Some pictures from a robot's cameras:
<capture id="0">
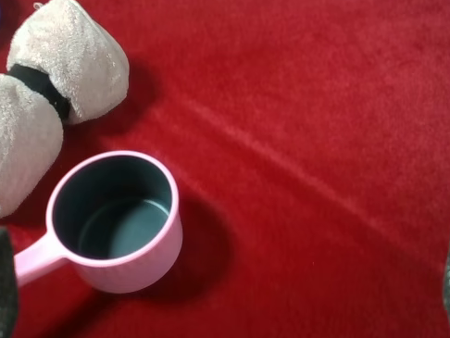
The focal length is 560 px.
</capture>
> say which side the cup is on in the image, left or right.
Left.
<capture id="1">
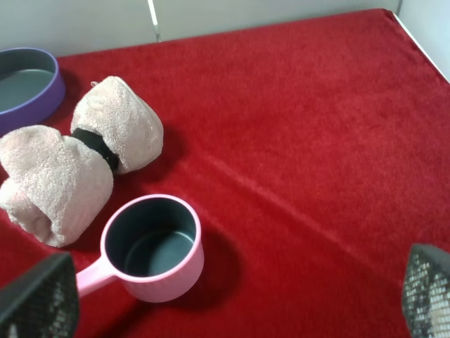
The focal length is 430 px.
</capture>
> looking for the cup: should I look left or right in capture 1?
Left.
